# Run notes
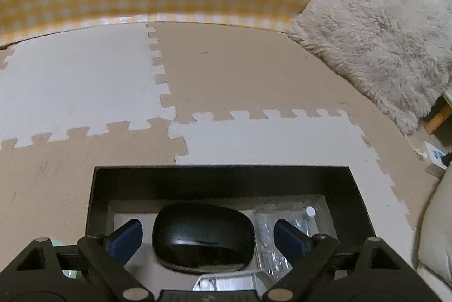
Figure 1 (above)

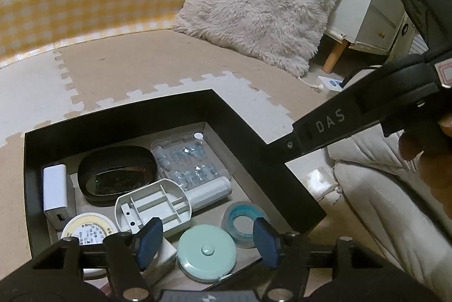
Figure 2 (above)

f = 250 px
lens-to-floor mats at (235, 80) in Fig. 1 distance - 34.0 centimetres
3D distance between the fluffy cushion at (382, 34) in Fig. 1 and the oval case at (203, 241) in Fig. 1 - 47.6 centimetres
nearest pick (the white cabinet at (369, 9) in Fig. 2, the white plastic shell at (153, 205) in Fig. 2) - The white plastic shell
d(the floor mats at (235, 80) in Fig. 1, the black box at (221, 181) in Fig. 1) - 21.4 centimetres
